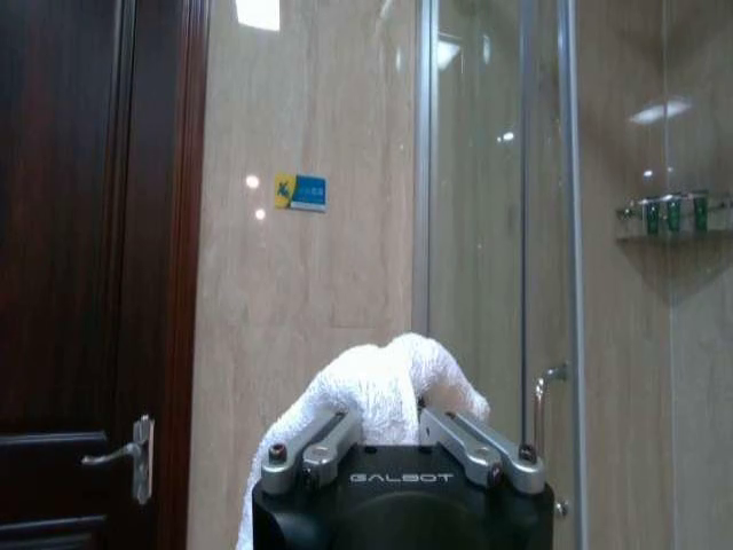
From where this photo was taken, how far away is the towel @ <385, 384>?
Its depth is about 17.2 centimetres.
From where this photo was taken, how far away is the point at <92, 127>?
Its depth is about 85.2 centimetres.
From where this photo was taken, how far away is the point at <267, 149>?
Its depth is about 85.0 centimetres.
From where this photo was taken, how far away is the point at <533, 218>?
Its depth is about 55.6 centimetres.
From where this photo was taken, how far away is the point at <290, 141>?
Its depth is about 86.3 centimetres.
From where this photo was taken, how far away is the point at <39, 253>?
Its depth is about 81.0 centimetres.
